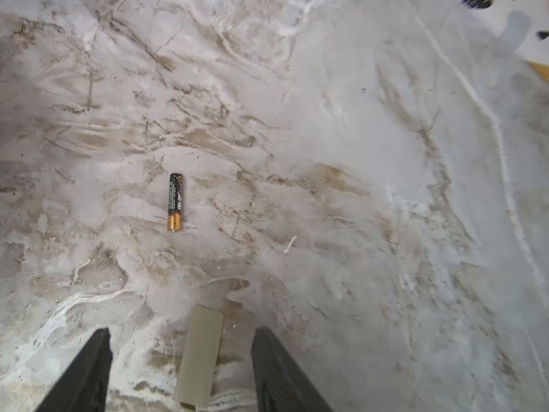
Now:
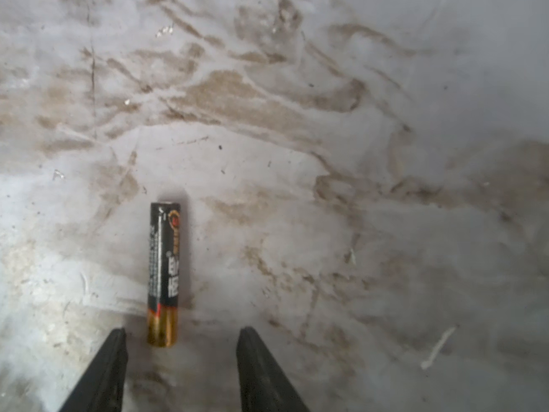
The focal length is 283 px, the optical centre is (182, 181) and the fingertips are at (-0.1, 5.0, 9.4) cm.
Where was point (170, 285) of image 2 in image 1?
[178, 204]
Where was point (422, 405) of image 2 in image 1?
[285, 269]
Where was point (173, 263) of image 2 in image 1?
[179, 196]
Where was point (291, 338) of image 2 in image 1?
[228, 236]
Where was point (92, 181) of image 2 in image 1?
[144, 166]
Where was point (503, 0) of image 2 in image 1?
[305, 112]
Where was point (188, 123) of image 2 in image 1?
[185, 147]
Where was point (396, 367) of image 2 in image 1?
[273, 251]
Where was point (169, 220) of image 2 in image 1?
[178, 179]
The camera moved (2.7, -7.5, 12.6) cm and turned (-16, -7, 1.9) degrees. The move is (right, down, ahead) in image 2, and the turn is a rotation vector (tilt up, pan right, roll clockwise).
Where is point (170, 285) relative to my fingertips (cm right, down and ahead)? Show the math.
In image 1: (178, 204)
Lens distortion: small
With the camera's turn undone = (178, 204) rotated by (16, 7, -1.9) degrees = (213, 124)
Shift in y = 124 - 285 = -161 px
Pixels from centre = 124 - 181 = -57 px
Depth = (focal length * move down - pixels from centre * move ahead) / shift = (283 * (-7.5) - (-57) * 12.6) / (-161) = (-2122.5 - (-718.2)) / (-161) = -1404.3 / (-161) = 8.7 cm
Right of the camera ~ -0.4 cm
Down from the camera ~ 3.0 cm
Offset = (right, down, depth) - fingertips = (-0.4, 3.0, 8.7) - (-0.1, 5.0, 9.4) = (-0.3, -2.0, -0.7) cm
Between the fingers? no
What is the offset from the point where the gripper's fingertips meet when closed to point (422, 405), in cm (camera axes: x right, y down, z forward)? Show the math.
In image 1: (285, 269)
Lens distortion: small
With the camera's turn undone = (285, 269) rotated by (16, 7, -1.9) degrees = (322, 186)
Shift in y = 186 - 405 = -219 px
Pixels from centre = 186 - 181 = 5 px
Depth = (focal length * move down - pixels from centre * move ahead) / shift = (283 * (-7.5) - 5 * 12.6) / (-219) = (-2122.5 - 63) / (-219) = -2185.5 / (-219) = 10.0 cm
Right of the camera ~ 8.5 cm
Down from the camera ~ 7.4 cm
Offset = (right, down, depth) - fingertips = (8.5, 7.4, 10.0) - (-0.1, 5.0, 9.4) = (8.6, 2.4, 0.6) cm
Between the fingers? no
